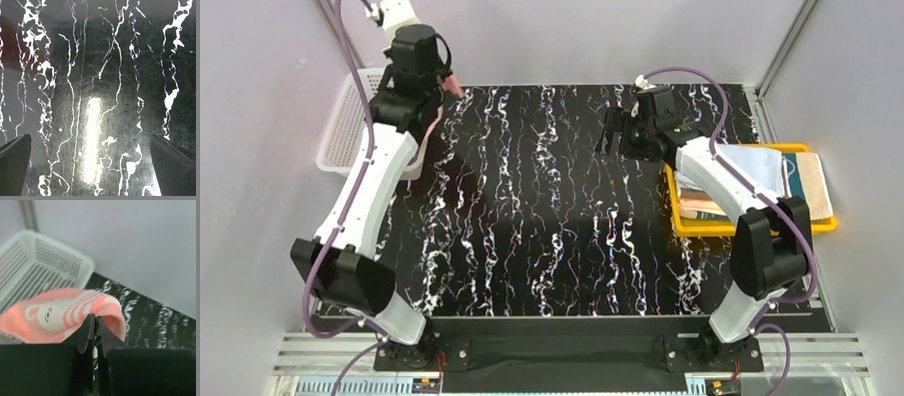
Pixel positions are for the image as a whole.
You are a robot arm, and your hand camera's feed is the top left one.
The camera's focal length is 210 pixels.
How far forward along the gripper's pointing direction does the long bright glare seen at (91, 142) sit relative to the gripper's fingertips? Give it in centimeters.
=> Roughly 8.7 centimetres ahead of the tips.
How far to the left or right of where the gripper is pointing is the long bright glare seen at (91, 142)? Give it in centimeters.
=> Roughly 0.1 centimetres right for the long bright glare seen at (91, 142).
